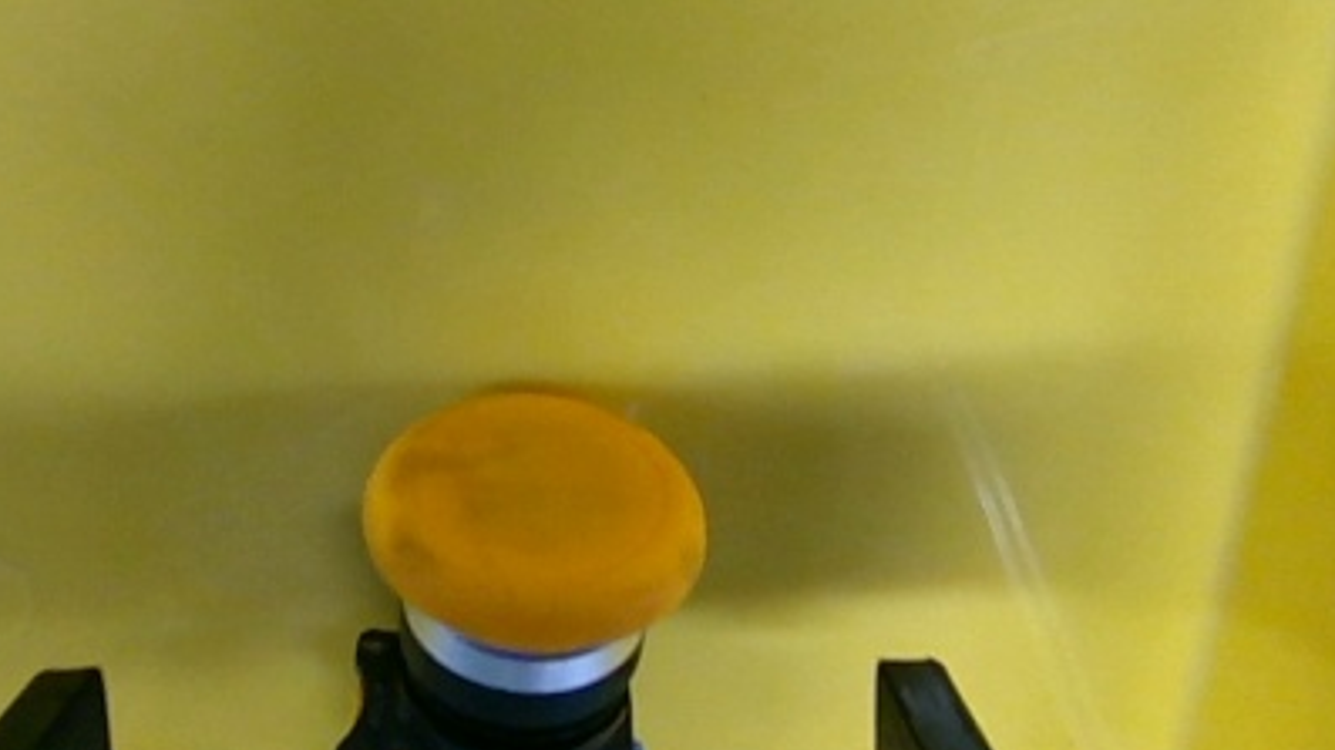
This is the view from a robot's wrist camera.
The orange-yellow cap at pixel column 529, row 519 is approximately 3.8 cm in width.
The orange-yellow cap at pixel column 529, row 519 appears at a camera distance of 14.8 cm.
